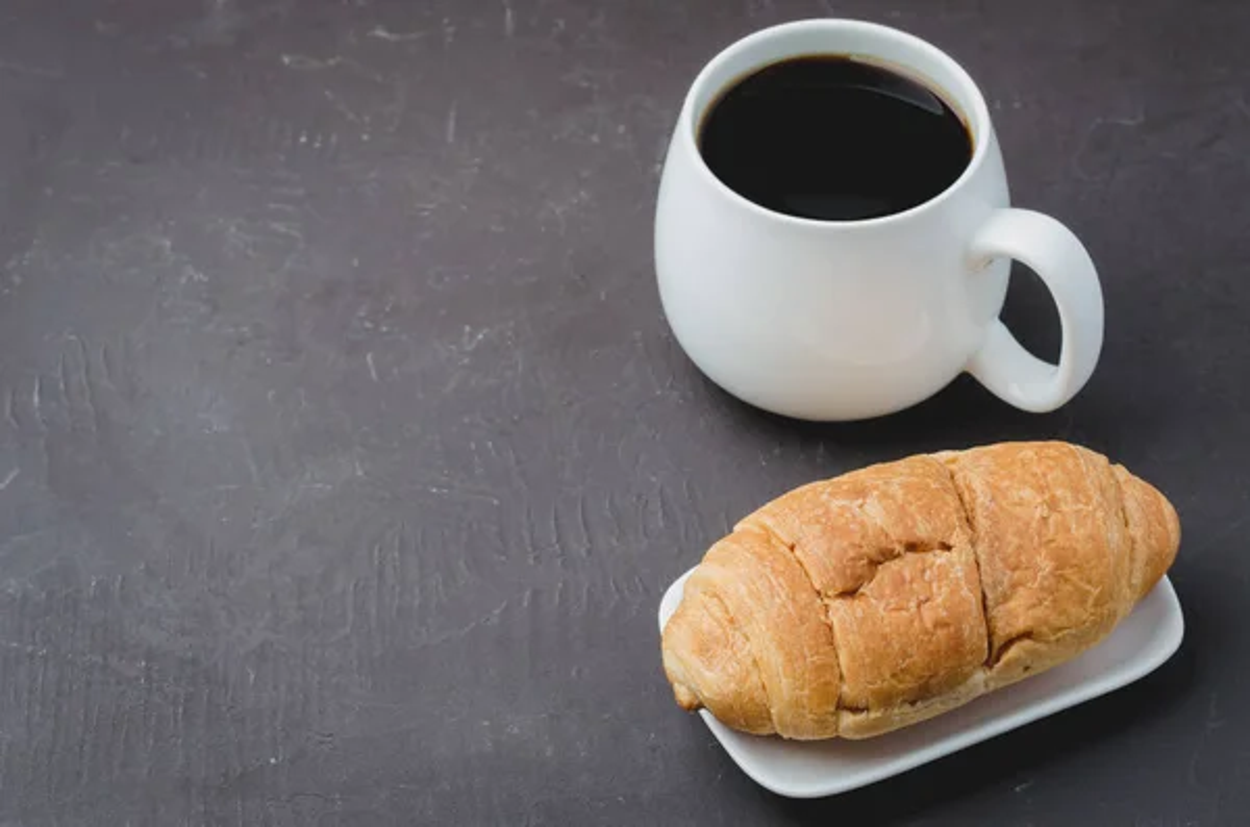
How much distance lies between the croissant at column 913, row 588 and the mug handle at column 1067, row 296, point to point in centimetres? approx 9.9 centimetres
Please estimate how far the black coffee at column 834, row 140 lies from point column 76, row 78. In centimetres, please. About 28.8 centimetres, straight-line.
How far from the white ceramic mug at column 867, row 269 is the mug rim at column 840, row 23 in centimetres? Straight line: 8.0 centimetres.
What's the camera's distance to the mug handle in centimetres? Approximately 76.7 centimetres.
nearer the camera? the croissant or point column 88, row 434 the croissant
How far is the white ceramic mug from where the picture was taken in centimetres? The camera is 76.5 centimetres from the white ceramic mug.
